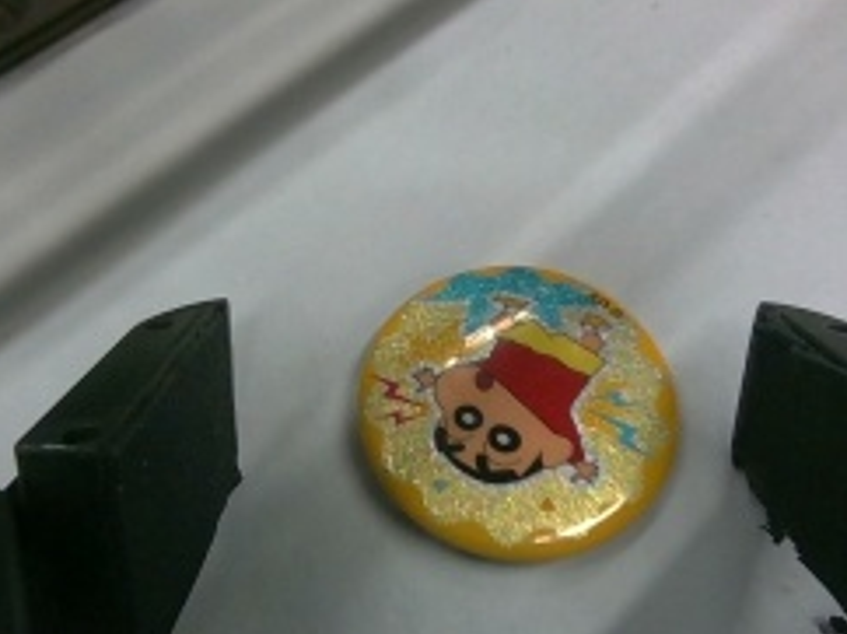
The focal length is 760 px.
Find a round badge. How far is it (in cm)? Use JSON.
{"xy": [516, 383], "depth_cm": 10.5}
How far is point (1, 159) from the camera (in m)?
0.138
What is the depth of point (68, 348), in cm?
11.9
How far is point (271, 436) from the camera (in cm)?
11.1
